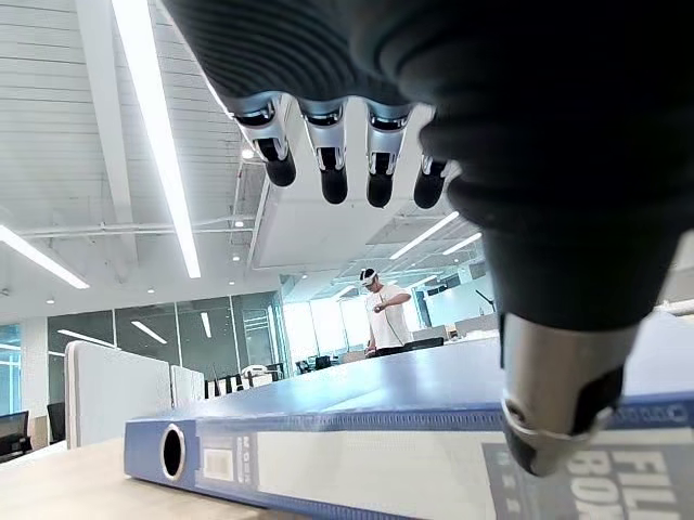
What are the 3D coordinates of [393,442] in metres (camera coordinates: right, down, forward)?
(0.011, 0.051, 0.105)

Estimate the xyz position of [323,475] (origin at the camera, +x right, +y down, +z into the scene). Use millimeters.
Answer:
(-11, 68, 118)

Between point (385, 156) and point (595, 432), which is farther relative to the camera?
point (385, 156)

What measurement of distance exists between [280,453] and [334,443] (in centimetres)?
2.8

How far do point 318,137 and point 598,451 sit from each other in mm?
147

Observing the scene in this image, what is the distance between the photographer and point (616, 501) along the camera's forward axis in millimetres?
75

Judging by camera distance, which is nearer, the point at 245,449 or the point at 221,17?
the point at 221,17

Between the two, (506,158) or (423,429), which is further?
(423,429)

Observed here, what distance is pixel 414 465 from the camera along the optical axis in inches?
3.93

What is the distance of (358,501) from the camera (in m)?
0.11

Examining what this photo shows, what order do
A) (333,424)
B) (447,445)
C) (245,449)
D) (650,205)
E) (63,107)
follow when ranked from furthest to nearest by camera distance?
(63,107) → (245,449) → (333,424) → (447,445) → (650,205)

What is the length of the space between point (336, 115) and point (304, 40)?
0.06m

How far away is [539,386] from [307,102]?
0.318ft

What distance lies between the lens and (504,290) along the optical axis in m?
0.07

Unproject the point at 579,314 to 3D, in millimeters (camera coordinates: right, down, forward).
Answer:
(40, 6, 61)

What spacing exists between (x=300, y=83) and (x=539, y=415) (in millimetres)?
97

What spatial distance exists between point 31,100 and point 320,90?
3.48 meters

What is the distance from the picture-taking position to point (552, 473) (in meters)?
0.08

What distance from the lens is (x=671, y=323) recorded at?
0.16 m

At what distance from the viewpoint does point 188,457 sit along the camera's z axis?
0.17m

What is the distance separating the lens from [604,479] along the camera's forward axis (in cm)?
7.6

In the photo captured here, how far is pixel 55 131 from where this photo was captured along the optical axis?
2.68 meters

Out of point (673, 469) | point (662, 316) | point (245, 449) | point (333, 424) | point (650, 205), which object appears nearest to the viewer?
point (650, 205)
